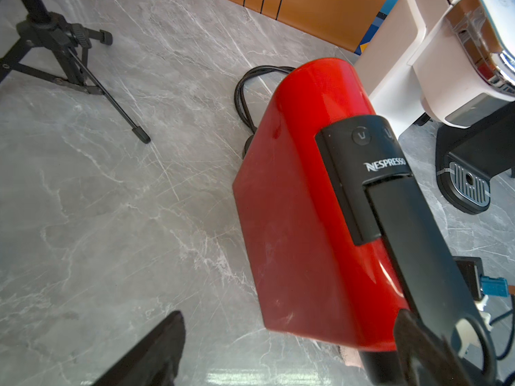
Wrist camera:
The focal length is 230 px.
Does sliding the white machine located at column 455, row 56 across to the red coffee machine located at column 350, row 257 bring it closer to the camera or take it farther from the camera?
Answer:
closer
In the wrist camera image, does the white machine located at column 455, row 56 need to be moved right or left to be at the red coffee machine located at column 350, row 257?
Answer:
left
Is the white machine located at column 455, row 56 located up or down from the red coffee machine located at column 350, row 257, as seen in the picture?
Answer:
up
